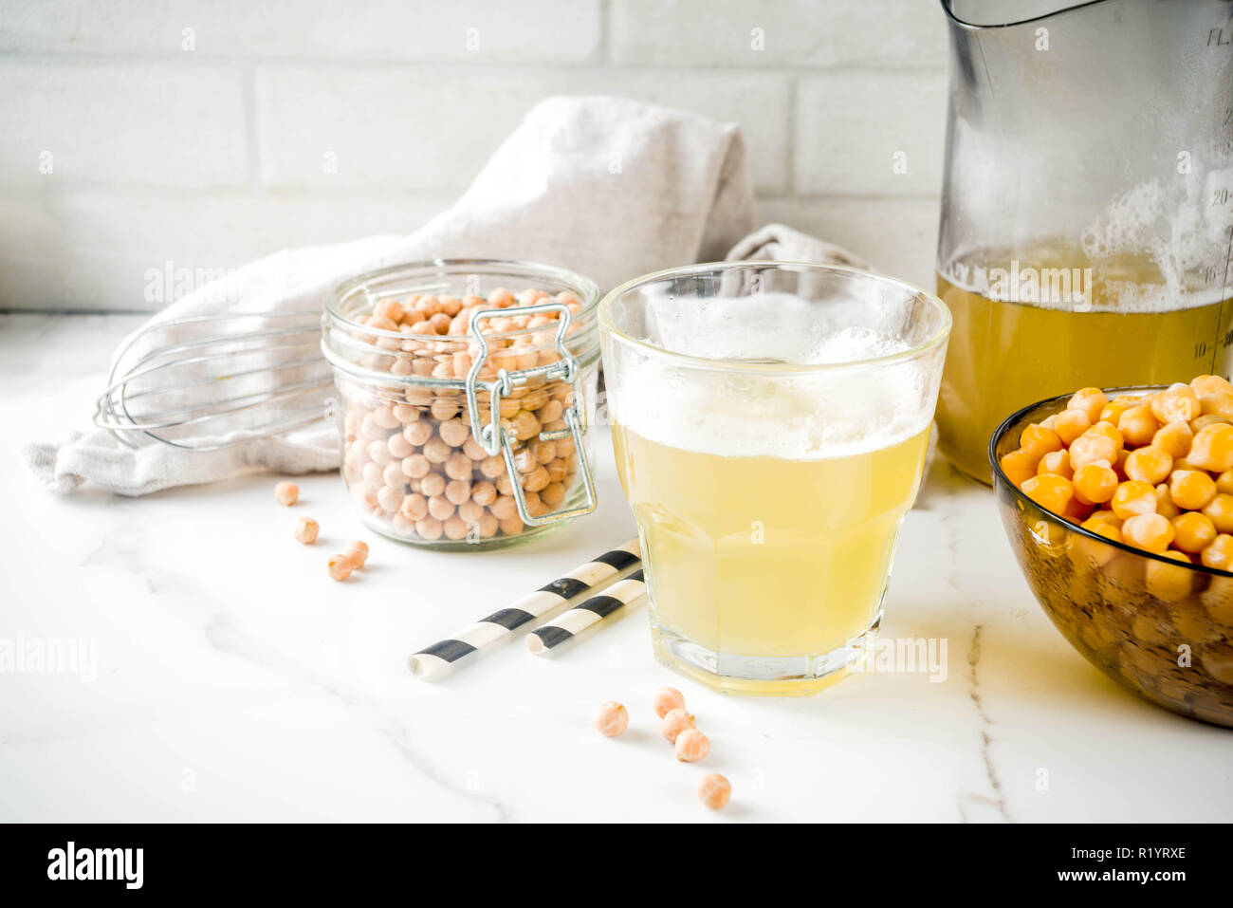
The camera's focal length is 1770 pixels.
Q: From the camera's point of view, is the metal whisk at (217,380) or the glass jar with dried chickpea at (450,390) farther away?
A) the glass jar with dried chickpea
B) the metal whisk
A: B)
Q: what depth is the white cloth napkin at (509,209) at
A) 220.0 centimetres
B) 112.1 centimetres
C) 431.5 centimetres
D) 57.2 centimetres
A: D)
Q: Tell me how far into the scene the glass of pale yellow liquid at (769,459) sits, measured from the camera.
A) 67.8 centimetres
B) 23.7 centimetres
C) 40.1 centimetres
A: C)
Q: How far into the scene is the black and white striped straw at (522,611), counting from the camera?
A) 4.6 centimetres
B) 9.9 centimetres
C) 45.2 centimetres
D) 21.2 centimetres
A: C)
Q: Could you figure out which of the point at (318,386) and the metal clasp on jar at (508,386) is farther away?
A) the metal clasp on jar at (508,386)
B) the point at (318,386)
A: B)
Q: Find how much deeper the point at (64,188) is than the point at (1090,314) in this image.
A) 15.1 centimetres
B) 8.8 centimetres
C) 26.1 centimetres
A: A)
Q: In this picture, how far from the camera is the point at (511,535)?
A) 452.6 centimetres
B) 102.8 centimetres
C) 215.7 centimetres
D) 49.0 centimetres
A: D)
